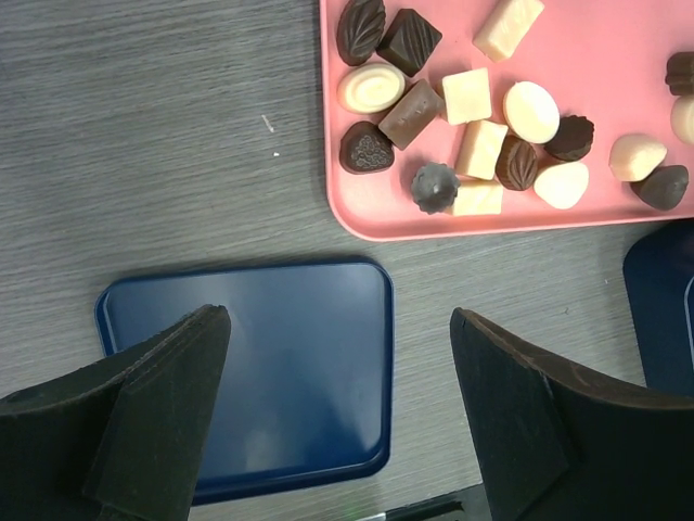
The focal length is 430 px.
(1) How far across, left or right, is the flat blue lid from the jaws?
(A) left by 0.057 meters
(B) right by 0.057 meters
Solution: (A)
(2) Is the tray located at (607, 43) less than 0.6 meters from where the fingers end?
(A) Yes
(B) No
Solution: (A)
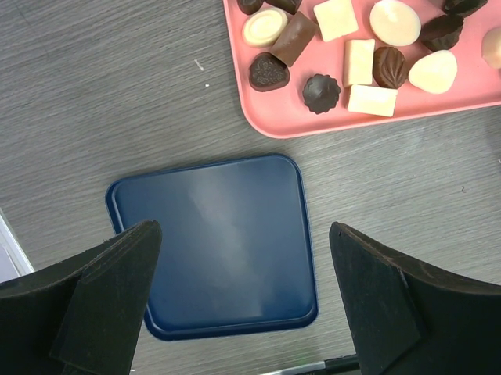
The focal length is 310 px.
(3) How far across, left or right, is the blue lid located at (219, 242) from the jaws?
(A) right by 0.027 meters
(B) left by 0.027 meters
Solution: (B)
